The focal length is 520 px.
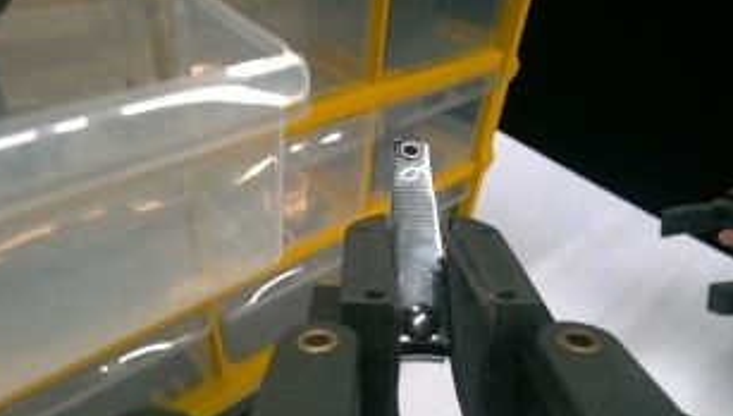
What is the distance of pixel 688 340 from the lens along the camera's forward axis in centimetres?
45.5

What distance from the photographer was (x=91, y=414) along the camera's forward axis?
303mm

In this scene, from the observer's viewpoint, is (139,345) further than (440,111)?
No

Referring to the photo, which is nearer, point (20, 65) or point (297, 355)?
point (297, 355)

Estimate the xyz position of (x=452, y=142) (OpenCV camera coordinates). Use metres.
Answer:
(0.067, -0.051, 0.405)

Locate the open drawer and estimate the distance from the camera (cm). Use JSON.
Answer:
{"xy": [84, 180], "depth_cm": 11.4}

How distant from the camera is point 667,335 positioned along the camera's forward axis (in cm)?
45.8

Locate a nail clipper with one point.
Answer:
[416,237]

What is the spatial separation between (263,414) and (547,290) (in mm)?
477

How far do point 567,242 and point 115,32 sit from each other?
492 mm

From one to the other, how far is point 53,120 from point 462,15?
0.285 meters

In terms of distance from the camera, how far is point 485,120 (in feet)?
1.351

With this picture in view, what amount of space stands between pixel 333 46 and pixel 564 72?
948 millimetres

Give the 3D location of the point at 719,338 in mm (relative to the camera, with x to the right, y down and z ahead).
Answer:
(318, 117, 459)

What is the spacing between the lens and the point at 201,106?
0.125 m

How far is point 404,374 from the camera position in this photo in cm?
40.7

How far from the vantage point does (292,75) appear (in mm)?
137

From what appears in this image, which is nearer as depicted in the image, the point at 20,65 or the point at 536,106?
the point at 20,65

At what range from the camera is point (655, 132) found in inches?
38.88
